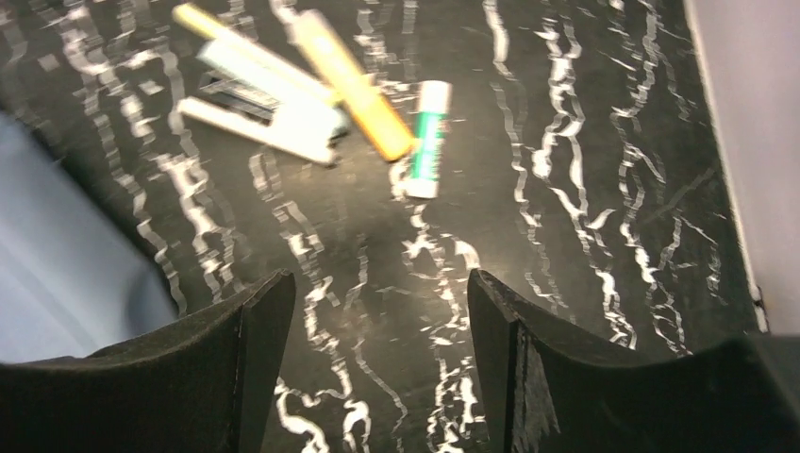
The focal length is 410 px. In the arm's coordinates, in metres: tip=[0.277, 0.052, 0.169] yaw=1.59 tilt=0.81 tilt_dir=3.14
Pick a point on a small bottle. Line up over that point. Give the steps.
Small bottle: at (434, 90)
Going straight down, the gripper lands at: (381, 241)
Error right in the picture ≈ 0.037 m
Error up in the picture ≈ 0.107 m
Picture right, in the arm's axes = (cos(yaw), sin(yaw)) = (cos(1.59), sin(1.59)) = (-0.019, 1.000)
Picture up, in the arm's axes = (-sin(yaw), cos(yaw)) = (-1.000, -0.019)
Move = error right × picture right + error up × picture up = 0.037 × (-0.019, 1.000) + 0.107 × (-1.000, -0.019) = (-0.108, 0.035) m
New position = tip + move = (0.277, 0.052) + (-0.108, 0.035) = (0.169, 0.087) m
Distance to move = √((-0.108)² + 0.035²) = 0.114 m
Already lined up (within 0.02 m)? 0.114 ≥ 0.02, so no
